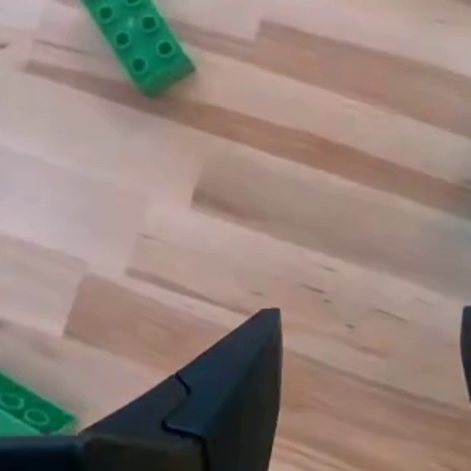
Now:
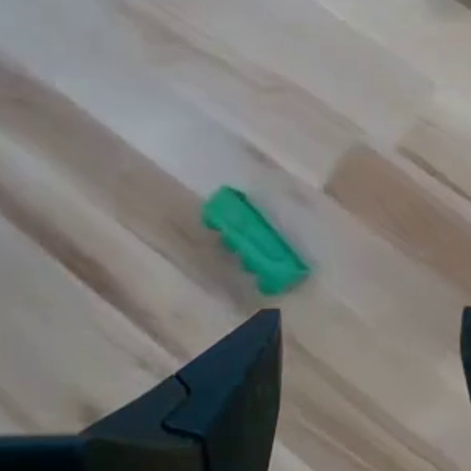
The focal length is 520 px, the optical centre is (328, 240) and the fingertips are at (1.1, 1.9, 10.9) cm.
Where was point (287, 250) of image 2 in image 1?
[48, 407]
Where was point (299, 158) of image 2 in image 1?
[32, 309]
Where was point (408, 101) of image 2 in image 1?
[125, 221]
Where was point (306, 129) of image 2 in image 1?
[30, 279]
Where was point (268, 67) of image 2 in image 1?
out of view
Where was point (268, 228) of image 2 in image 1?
[21, 390]
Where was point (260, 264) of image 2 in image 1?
[23, 430]
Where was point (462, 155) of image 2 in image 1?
[192, 260]
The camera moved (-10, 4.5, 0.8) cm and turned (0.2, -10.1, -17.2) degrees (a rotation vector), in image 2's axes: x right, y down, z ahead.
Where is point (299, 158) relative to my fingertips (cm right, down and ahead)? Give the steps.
In image 1: (32, 309)
Lens distortion: small
Without the rotation = (32, 309) rotated by (-0.2, 10.1, 17.2) degrees = (136, 235)
Shift in x = 136 - 299 = -163 px
Pixels from centre = 136 - 328 = -192 px
Depth = (focal length * move right - pixels from centre * move ahead) / shift = (520 * (-10) - (-192) * 0.8) / (-163) = (-5200 - (-153.6)) / (-163) = -5046.4 / (-163) = 31.0 cm
Right of the camera = (x - centre x) * depth / focal length = (299 - 328) * 31.0 / 520 = -1.7 cm
Down from the camera = (y - centre y) * depth / focal length = (158 - 240) * 31.0 / 520 = -4.9 cm
From the fingertips = (right, down, depth) - fingertips = (-1.7, -4.9, 31.0) - (1.1, 1.9, 10.9) = (-2.8, -6.8, 20.1) cm
Between the fingers? no
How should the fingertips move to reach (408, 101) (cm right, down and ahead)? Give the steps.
In image 1: (125, 221)
Lens distortion: small
Without the rotation = (125, 221) rotated by (-0.2, 10.1, 17.2) degrees = (237, 181)
Shift in x = 237 - 408 = -171 px
Pixels from centre = 237 - 328 = -91 px
Depth = (focal length * move right - pixels from centre * move ahead) / shift = (520 * (-10) - (-91) * 0.8) / (-171) = (-5200 - (-72.8)) / (-171) = -5127.2 / (-171) = 30.0 cm
Right of the camera = (x - centre x) * depth / focal length = (408 - 328) * 30.0 / 520 = 4.6 cm
Down from the camera = (y - centre y) * depth / focal length = (101 - 240) * 30.0 / 520 = -8.0 cm
From the fingertips = (right, down, depth) - fingertips = (4.6, -8.0, 30.0) - (1.1, 1.9, 10.9) = (3.5, -9.9, 19.1) cm
Between the fingers? no
